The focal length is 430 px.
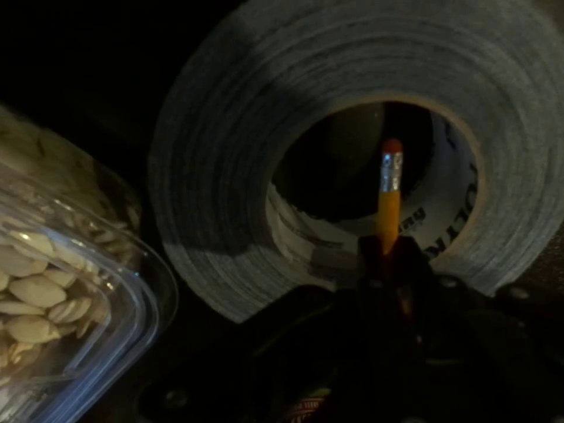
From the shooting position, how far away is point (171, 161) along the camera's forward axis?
0.138 m

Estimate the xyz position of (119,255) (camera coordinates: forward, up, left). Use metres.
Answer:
(0.137, -0.014, 0.050)

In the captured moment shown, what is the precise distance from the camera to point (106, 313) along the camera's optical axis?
16.5 centimetres

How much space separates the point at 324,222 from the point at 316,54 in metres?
0.099

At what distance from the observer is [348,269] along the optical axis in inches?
7.09

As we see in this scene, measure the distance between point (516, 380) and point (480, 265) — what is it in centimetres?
10.1

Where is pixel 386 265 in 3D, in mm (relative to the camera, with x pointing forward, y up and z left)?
(144, -18, -36)

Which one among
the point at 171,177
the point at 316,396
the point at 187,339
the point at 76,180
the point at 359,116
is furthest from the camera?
the point at 187,339

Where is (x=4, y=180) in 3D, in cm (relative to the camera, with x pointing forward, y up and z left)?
(13.3, 0.9, 8.1)

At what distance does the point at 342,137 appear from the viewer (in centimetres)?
19.0

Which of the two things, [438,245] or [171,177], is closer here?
[171,177]

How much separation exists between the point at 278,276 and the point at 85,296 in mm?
73

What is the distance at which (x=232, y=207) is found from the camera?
150mm

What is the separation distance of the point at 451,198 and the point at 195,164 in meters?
0.101

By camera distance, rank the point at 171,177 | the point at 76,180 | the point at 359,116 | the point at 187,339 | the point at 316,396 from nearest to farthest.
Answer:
the point at 316,396 → the point at 171,177 → the point at 76,180 → the point at 359,116 → the point at 187,339

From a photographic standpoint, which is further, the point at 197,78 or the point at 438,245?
the point at 438,245

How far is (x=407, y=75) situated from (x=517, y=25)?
34 millimetres

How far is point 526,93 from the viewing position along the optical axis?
132mm

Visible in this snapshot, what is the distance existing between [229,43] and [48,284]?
111mm

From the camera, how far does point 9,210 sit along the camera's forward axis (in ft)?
0.441

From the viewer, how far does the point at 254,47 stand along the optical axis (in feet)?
0.395

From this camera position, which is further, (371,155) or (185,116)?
(371,155)

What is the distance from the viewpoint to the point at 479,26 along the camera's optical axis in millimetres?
121
